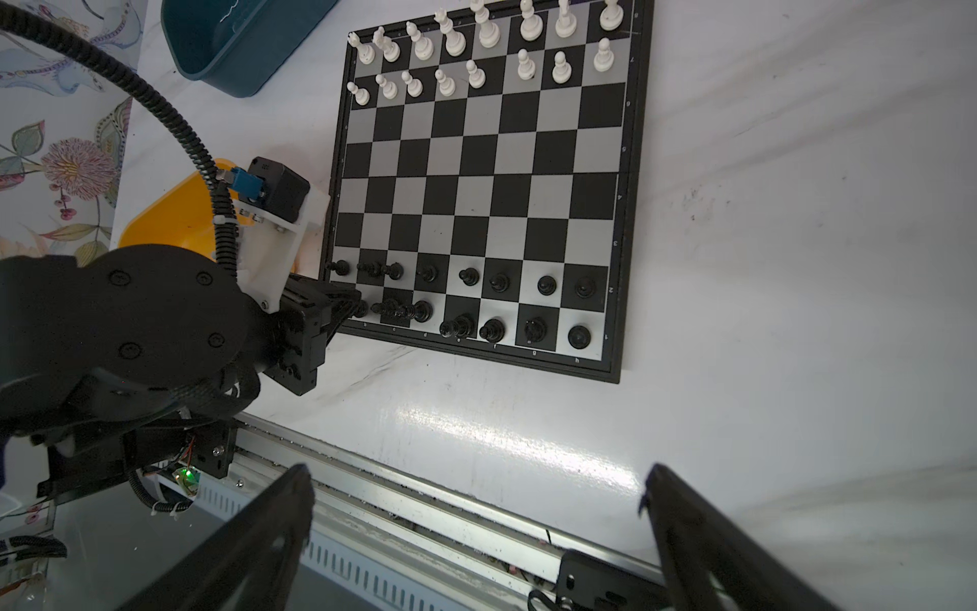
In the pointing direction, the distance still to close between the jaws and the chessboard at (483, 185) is 27 centimeters.
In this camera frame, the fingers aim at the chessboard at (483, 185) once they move up.
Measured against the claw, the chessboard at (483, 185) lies right.
